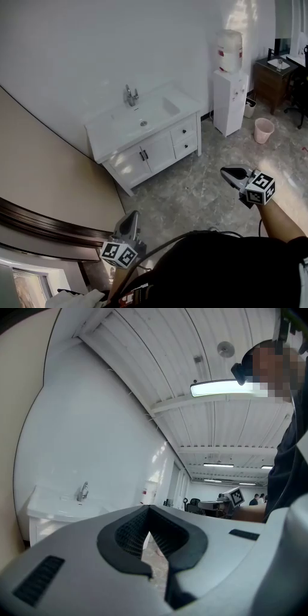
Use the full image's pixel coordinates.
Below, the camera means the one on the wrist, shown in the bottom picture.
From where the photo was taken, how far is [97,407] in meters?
1.043

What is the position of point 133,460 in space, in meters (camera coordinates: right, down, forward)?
(-0.397, -0.029, 1.713)

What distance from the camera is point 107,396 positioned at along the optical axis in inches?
45.21

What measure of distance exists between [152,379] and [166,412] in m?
0.837

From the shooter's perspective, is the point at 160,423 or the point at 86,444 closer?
the point at 86,444

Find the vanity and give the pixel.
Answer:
(54, 510)

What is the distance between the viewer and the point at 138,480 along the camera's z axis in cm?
186.3

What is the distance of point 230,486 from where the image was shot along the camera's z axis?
3.890 m

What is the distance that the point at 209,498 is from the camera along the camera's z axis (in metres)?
4.120

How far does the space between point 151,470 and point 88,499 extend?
4.981ft

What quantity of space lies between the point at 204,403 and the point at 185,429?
927mm

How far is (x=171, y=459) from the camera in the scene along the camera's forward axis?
3.329 m

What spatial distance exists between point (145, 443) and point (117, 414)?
0.890 metres

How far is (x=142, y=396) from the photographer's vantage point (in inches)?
61.03

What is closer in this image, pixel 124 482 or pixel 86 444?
pixel 86 444

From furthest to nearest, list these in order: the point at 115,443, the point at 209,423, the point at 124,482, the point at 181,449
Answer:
the point at 181,449
the point at 209,423
the point at 124,482
the point at 115,443

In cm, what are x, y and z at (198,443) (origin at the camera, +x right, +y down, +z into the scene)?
(146.9, -62.6, 286.2)

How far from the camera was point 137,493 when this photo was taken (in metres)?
1.855
